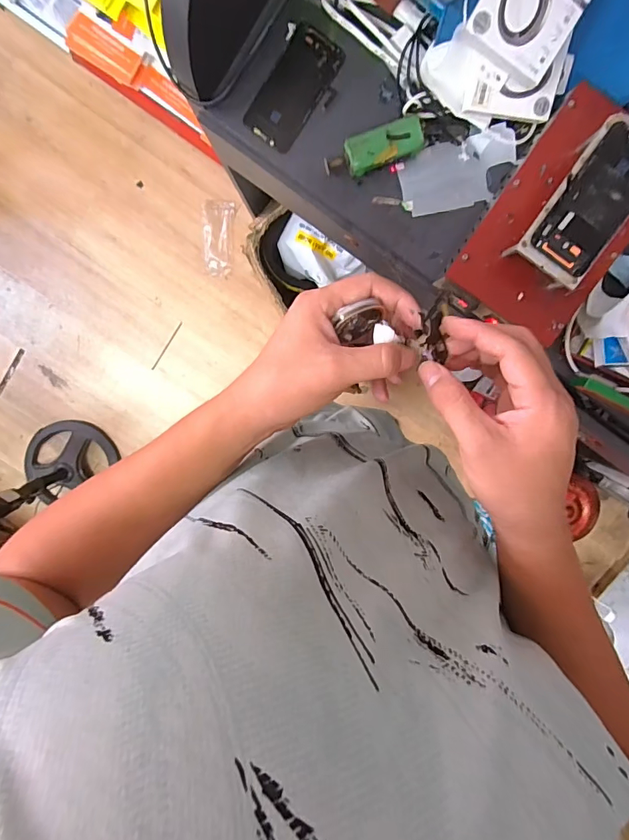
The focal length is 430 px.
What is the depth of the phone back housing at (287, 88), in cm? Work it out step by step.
Endpoints: (328, 38), (266, 144)
Physical size: about 16.2 cm
Size in the image = sqrt((328 - 266)^2 + (144 - 38)^2) = 123 px
Depth = focal length * physical size / size in the image = 430 * 16.2 / 123 = 56.6 cm
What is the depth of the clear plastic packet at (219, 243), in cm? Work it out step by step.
Endpoints: (220, 200), (214, 276)
Physical size: about 24.1 cm
Size in the image = sqrt((220 - 214)^2 + (276 - 200)^2) = 76 px
Depth = focal length * physical size / size in the image = 430 * 24.1 / 76 = 136.4 cm
